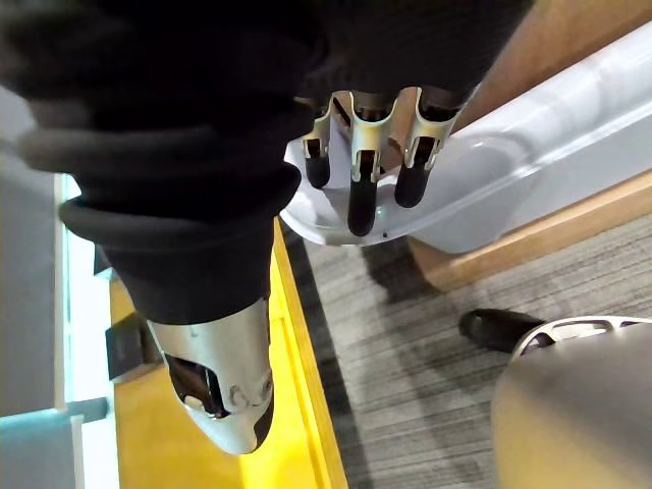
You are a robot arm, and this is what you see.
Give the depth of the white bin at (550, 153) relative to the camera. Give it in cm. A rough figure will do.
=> That's 14 centimeters.
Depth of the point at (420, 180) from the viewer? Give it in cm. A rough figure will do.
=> Somewhere near 13 centimeters.
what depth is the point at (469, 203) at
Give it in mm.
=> It's roughly 156 millimeters from the lens.
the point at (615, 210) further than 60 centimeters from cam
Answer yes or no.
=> no
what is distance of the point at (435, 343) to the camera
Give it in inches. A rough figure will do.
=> 23 inches.
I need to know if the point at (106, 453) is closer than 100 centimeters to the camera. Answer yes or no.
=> yes
